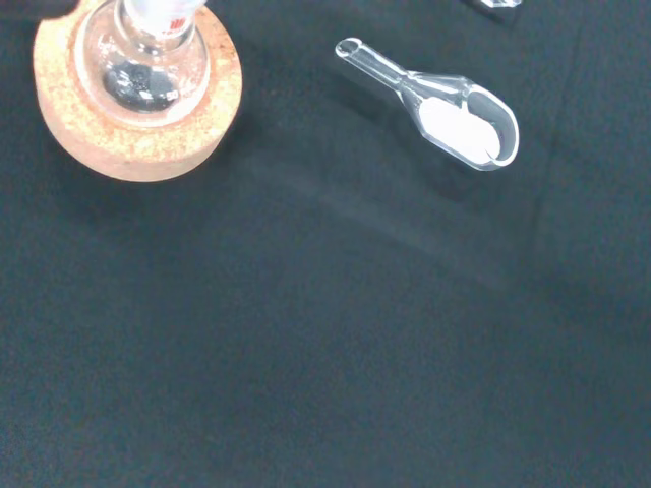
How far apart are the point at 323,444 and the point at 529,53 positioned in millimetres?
250

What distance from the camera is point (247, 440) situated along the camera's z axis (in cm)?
26.3

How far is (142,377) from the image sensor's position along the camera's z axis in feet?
0.828

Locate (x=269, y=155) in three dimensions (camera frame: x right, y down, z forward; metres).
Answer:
(-0.028, -0.042, 0.291)

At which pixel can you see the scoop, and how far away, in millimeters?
(449, 113), 319 millimeters

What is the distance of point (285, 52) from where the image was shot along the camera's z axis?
305mm

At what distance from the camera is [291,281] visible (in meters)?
0.284

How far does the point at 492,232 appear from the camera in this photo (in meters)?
0.332

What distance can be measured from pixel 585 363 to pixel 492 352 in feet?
0.195

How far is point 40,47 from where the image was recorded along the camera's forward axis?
0.238 metres

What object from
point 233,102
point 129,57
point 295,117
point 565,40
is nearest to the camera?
point 129,57

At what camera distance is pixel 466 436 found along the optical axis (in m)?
0.303

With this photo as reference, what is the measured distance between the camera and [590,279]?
1.151ft

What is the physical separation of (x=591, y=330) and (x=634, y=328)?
3.2 centimetres

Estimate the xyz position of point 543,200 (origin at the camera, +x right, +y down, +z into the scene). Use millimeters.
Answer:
(120, -25, 349)

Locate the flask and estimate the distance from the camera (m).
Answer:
(141, 61), 0.229 m

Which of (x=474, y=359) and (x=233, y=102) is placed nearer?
(x=233, y=102)

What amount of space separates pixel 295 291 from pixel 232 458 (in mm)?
76

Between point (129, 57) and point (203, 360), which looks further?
point (203, 360)
